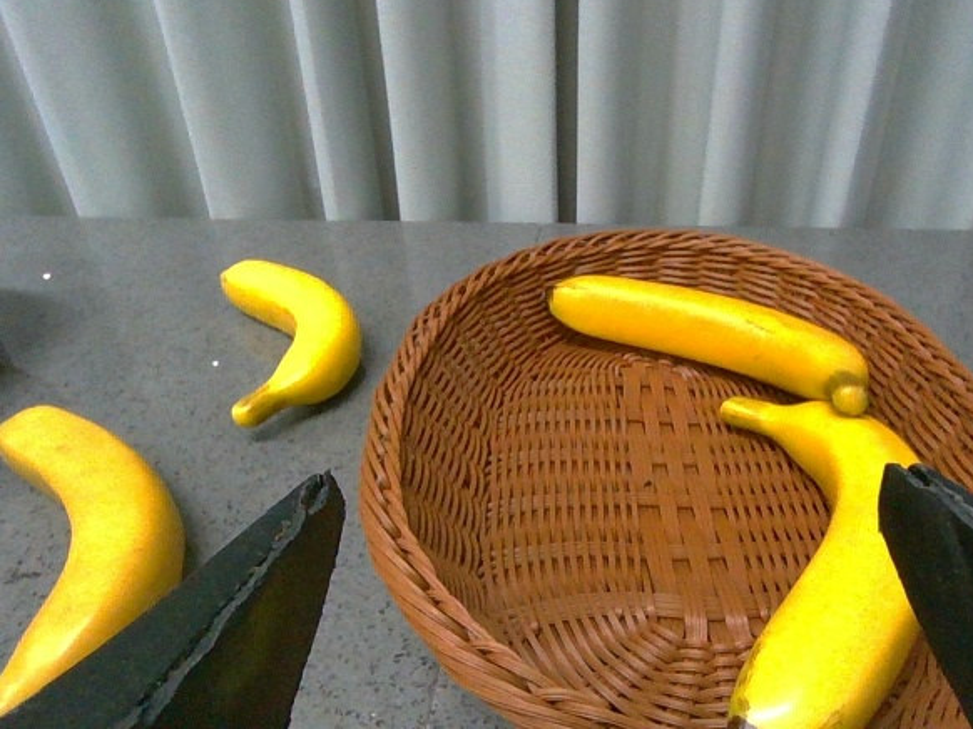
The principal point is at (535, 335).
Input: How is the yellow banana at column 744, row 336 positioned relative to the gripper's fingertips? Answer with x, y, z in inches, where the camera axes are x right, y up, z forward.
Output: [4.0, 0.9, 9.8]
